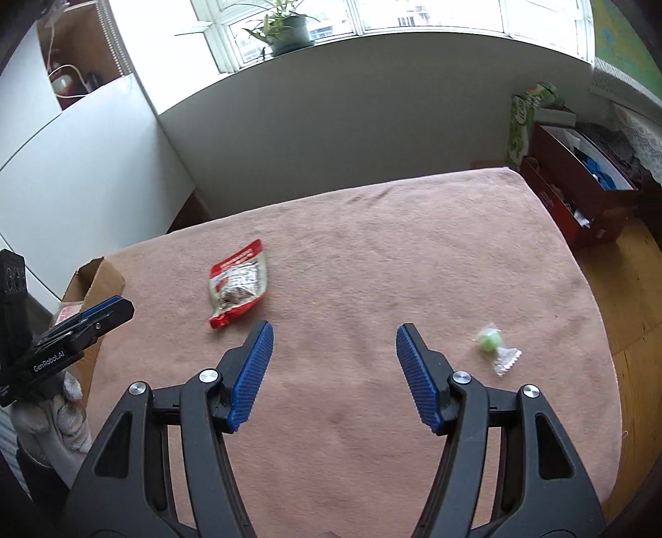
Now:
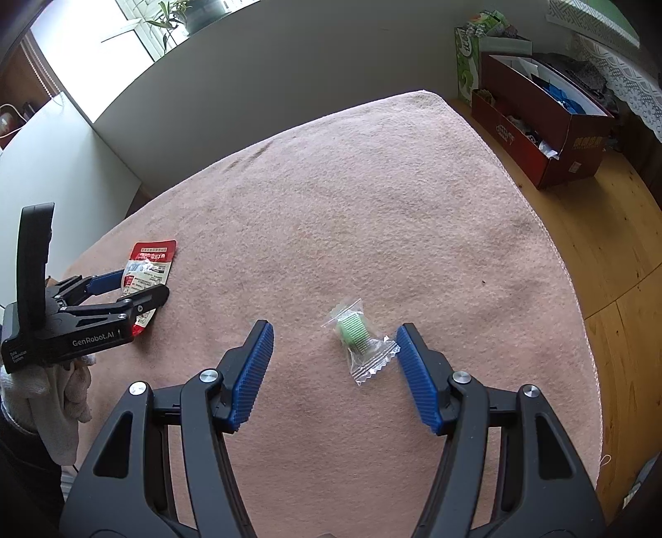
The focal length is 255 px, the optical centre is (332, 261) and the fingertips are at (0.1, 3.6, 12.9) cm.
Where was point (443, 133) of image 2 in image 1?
[527, 210]
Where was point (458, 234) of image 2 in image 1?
[541, 285]
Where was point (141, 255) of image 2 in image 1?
[251, 261]
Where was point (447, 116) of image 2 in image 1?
[528, 196]
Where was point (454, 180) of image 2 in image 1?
[536, 248]
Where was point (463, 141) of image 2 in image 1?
[540, 219]
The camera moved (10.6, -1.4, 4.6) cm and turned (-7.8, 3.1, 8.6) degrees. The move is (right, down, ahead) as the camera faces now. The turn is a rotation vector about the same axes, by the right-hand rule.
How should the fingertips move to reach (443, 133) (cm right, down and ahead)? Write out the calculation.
In image 1: (527, 210)
Lens distortion: too large to triangulate
Estimated depth ≈ 17.9 cm
Right of the camera ≈ 9.3 cm
Down from the camera ≈ -10.7 cm
Offset = (right, down, depth) - fingertips = (9.3, -10.7, 17.9) - (0.1, 3.6, 12.9) = (9.2, -14.3, 5.0) cm
Between the fingers? no
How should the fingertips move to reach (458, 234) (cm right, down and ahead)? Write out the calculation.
In image 1: (541, 285)
Lens distortion: too large to triangulate
Estimated depth ≈ 13.7 cm
Right of the camera ≈ 7.4 cm
Down from the camera ≈ -1.6 cm
Offset = (right, down, depth) - fingertips = (7.4, -1.6, 13.7) - (0.1, 3.6, 12.9) = (7.3, -5.2, 0.8) cm
Between the fingers? no
